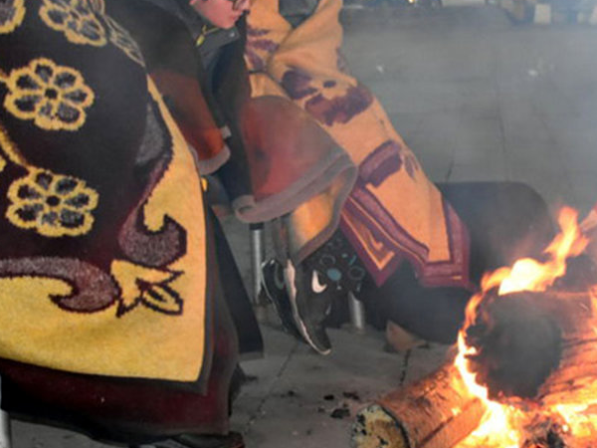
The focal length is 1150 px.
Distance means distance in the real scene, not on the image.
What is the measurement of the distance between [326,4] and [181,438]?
1815mm

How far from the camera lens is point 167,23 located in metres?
3.10

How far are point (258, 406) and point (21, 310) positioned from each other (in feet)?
3.66

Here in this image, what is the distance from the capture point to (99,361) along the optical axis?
2622mm

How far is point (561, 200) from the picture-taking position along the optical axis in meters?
6.27

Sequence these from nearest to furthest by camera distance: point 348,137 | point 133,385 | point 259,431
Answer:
1. point 133,385
2. point 259,431
3. point 348,137

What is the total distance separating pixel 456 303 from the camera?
13.2 feet

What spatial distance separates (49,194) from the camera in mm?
2586

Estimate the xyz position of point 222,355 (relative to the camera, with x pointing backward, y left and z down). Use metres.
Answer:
(-2.86, 0.19, 0.33)

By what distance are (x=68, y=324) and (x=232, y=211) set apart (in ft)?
4.83

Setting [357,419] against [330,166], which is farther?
[330,166]

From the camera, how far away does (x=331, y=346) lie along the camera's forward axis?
4.08 meters

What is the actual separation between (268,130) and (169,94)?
0.78 metres

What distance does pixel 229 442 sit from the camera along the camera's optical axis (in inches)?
120

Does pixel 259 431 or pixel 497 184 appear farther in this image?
pixel 497 184

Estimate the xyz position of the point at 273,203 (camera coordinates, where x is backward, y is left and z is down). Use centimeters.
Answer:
(-379, 8, -7)

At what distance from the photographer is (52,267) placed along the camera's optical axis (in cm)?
258

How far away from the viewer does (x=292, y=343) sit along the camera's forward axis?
13.6 feet

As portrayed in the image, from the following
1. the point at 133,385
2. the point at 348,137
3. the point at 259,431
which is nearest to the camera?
the point at 133,385

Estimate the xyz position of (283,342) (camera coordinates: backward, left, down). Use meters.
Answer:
(-4.15, 0.05, 0.43)

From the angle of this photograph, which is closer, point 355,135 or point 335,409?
point 335,409

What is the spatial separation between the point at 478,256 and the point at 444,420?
1380mm

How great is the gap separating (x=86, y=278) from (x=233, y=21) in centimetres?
117
